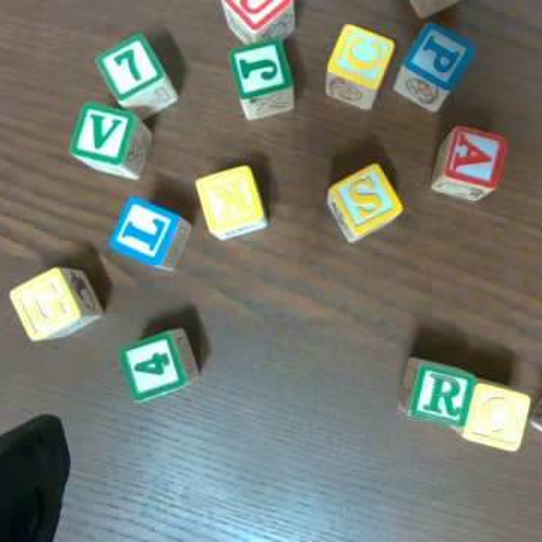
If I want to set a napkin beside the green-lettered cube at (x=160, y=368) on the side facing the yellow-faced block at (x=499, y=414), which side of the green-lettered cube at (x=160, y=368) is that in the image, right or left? Right
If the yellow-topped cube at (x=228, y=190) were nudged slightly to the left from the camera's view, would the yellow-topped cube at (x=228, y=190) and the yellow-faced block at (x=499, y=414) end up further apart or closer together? Further apart
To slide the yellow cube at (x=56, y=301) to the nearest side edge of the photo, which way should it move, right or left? Left
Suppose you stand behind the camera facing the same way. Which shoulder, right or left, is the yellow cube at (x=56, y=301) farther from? Right
